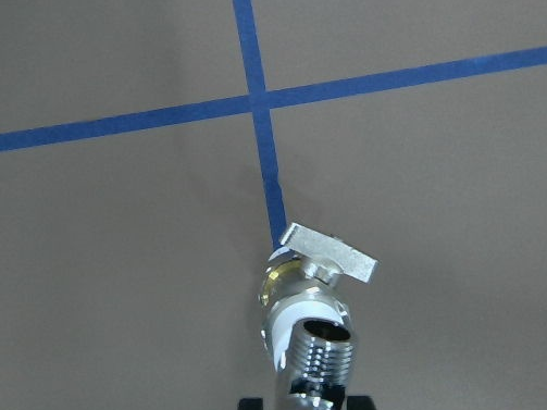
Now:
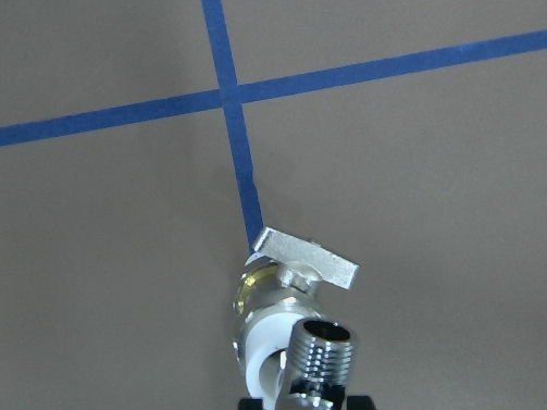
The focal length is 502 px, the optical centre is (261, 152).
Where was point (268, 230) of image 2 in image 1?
[294, 225]
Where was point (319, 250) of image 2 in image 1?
[340, 245]
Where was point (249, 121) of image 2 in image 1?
[276, 125]
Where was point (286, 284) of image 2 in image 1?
[310, 276]
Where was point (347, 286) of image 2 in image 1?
[366, 280]
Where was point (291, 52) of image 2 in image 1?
[317, 62]
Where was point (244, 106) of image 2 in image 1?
[271, 111]
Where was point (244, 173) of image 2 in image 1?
[270, 174]
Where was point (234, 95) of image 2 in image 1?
[262, 100]
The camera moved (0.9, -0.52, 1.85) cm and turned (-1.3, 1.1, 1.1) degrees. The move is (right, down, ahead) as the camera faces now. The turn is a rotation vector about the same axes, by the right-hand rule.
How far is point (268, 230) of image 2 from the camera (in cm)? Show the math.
Match in image 1: (294, 225)
Lens distortion: small
Without the rotation = (294, 225) rotated by (1.3, -1.1, -1.1) degrees = (286, 213)
Disparity in x = 286 - 268 = 18 px
Pixels from centre = 286 - 261 = 25 px
Depth = (focal length * move right - pixels from centre * move ahead) / disparity = (502 * 0.9 - 25 * 1.85) / 18 = (451.8 - 46.25) / 18 = 405.55 / 18 = 22.5 cm
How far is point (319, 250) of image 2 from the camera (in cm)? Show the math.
Match in image 1: (340, 245)
Lens distortion: small
Without the rotation = (340, 245) rotated by (1.3, -1.1, -1.1) degrees = (332, 232)
Disparity in y = 232 - 250 = -18 px
Pixels from centre = 232 - 152 = 80 px
Depth = (focal length * move down - pixels from centre * move ahead) / disparity = (502 * (-0.52) - 80 * 1.85) / (-18) = (-261.04 - 148) / (-18) = -409.04 / (-18) = 22.7 cm
